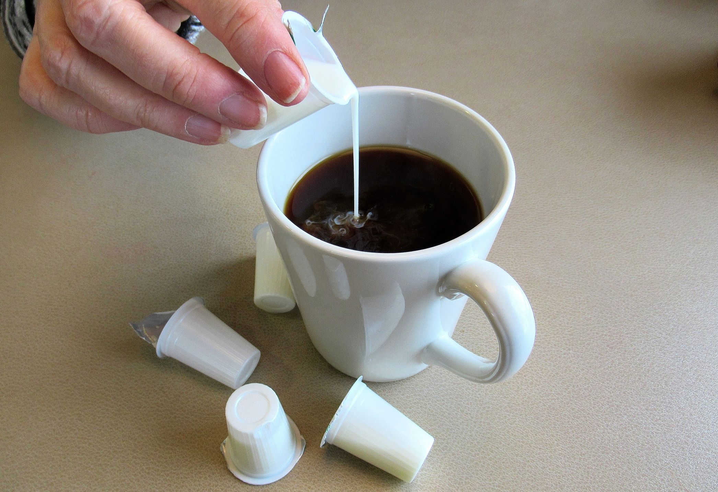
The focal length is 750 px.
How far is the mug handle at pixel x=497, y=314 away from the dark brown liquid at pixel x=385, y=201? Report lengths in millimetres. 87
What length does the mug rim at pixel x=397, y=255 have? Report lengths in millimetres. 84
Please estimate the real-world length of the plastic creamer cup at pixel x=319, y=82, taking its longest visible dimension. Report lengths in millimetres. 53
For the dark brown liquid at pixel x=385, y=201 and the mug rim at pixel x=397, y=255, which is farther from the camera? dark brown liquid
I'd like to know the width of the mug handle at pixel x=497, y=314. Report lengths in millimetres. 35
